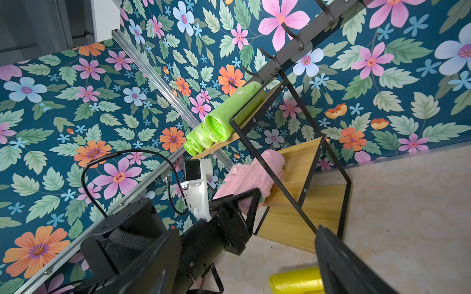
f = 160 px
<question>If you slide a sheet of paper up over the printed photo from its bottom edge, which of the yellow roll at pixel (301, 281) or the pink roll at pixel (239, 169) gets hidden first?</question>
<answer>The yellow roll.</answer>
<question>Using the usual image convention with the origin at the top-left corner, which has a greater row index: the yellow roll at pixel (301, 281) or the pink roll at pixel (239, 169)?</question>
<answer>The yellow roll.</answer>
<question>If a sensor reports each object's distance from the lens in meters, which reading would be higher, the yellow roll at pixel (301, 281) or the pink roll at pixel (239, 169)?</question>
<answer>The pink roll.</answer>
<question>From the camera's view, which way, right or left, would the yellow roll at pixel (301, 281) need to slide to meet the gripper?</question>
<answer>Left.</answer>
